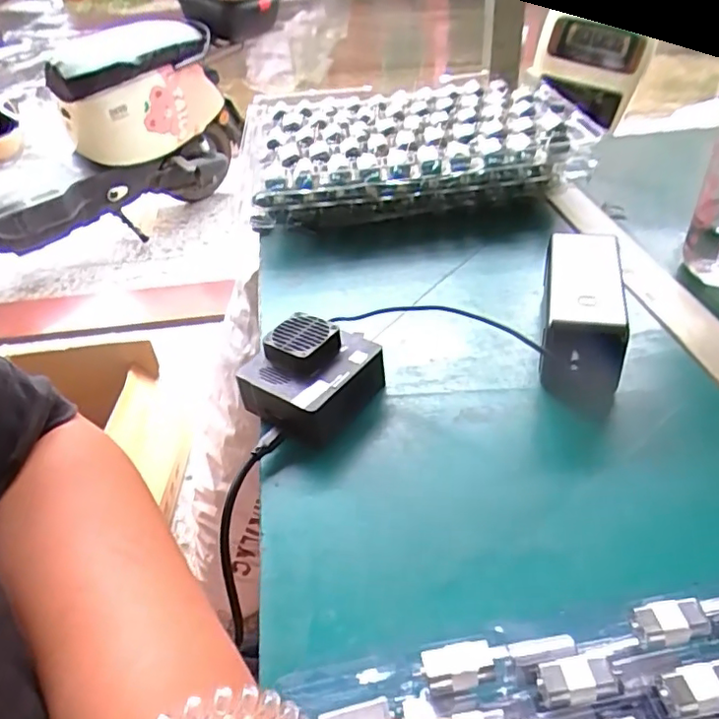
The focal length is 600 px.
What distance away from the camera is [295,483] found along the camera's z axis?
355 mm

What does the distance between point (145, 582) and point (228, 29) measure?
7.467 feet

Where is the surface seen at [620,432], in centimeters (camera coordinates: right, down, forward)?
(16.0, 4.5, 36.5)

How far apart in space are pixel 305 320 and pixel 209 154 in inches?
91.91

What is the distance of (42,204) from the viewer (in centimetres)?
205.0

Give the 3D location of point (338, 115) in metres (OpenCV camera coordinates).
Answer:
(-0.025, -0.289, 0.707)

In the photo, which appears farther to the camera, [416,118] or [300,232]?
[416,118]

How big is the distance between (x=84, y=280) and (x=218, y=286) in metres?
0.629

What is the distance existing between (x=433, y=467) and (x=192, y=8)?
7.701 feet

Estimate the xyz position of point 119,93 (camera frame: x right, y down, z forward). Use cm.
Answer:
(-86.2, -95.7, 213.8)

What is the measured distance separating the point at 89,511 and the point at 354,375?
19.4 centimetres

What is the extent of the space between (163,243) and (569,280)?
2.123 meters

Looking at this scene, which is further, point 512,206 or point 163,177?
point 163,177

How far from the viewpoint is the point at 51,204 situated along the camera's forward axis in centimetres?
208.4

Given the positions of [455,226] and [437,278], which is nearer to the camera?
[437,278]

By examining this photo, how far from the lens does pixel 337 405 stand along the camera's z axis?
1.236 ft

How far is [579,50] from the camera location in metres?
2.289

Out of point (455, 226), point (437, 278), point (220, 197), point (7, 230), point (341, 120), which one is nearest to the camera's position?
point (437, 278)

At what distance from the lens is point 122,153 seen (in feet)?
7.383

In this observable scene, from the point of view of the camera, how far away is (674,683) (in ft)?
0.733

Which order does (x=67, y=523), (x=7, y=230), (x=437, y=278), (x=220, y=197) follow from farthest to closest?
(x=220, y=197) > (x=7, y=230) > (x=437, y=278) > (x=67, y=523)

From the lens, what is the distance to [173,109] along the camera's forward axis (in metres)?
2.250

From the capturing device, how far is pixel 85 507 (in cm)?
22.9
